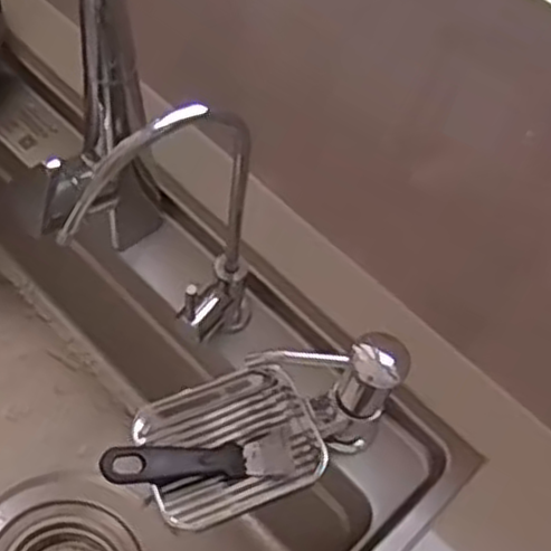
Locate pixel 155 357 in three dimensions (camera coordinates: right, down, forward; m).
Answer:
(-0.116, 0.079, 0.799)

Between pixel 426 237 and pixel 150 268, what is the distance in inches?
9.15

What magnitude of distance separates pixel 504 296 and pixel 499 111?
0.148m

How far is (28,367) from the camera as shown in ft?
2.657

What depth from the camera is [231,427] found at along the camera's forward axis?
0.575m

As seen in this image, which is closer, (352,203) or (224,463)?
(224,463)

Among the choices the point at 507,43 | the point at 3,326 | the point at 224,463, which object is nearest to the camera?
the point at 224,463

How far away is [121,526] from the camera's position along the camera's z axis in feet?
2.464

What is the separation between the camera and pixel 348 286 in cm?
68.9

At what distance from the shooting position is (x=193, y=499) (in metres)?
0.544

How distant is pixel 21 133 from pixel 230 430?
0.336 metres

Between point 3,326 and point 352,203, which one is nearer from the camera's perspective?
point 352,203

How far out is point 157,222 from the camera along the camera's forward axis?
0.702m

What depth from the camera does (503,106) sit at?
0.678 meters

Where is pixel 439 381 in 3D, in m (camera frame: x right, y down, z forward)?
(0.130, 0.085, 0.679)

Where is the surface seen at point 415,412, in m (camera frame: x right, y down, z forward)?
(0.103, 0.103, 0.631)

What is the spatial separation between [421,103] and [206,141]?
185mm

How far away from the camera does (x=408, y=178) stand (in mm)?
708

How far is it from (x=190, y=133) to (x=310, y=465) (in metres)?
0.255

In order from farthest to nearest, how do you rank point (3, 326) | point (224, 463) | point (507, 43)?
point (3, 326) > point (507, 43) > point (224, 463)

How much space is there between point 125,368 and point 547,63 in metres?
0.462

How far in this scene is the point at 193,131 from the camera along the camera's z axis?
0.619 m
